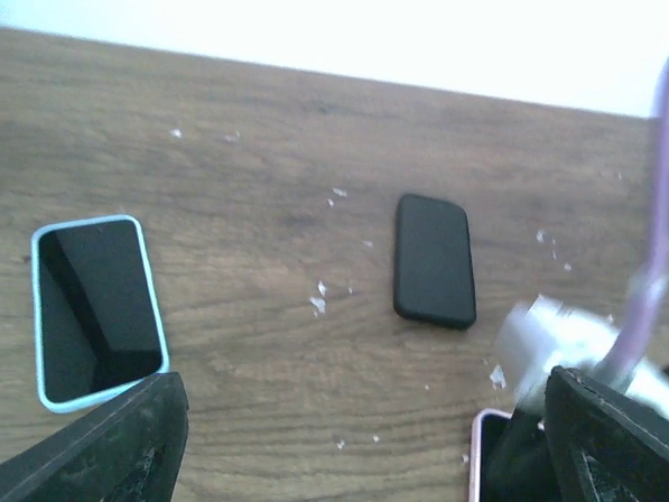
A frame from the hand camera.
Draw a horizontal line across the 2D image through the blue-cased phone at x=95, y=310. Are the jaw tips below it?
Yes.

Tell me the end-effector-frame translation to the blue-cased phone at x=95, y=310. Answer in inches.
The fingertips will meet the blue-cased phone at x=95, y=310 after a gripper-frame move of 7.6 in to the left, 4.3 in down and 7.5 in forward.

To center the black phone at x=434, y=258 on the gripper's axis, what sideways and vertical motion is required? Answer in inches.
To center the black phone at x=434, y=258 on the tool axis, the gripper moves 2.7 in to the right and 4.9 in down.

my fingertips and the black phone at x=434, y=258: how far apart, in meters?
Close to 0.337 m.

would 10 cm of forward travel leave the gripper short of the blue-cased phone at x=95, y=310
Yes

